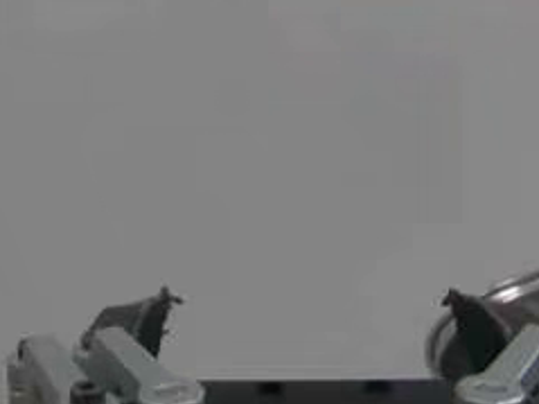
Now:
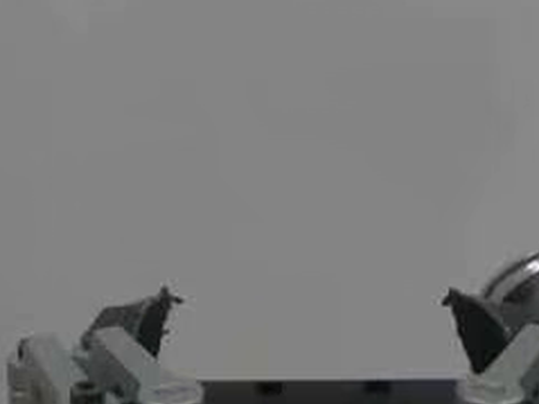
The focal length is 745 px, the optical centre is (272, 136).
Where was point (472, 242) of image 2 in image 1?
[435, 273]
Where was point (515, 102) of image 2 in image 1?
[480, 137]
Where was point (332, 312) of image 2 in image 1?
[295, 338]
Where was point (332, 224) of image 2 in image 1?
[298, 251]
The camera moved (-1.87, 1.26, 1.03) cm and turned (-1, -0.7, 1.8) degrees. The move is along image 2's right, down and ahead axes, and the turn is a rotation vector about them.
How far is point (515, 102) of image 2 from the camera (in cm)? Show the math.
Same point in image 1: (480, 137)
Lens distortion: small
Without the rotation = (480, 137) rotated by (1, 0.7, -1.8) degrees = (490, 117)
Shift in x = 490 - 515 = -25 px
Pixels from centre = 490 - 272 = 218 px
Depth = (focal length * move right - pixels from centre * move ahead) / shift = (745 * (-1.87) - 218 * 1.03) / (-25) = (-1393.15 - 224.54) / (-25) = -1617.69 / (-25) = 64.7 cm
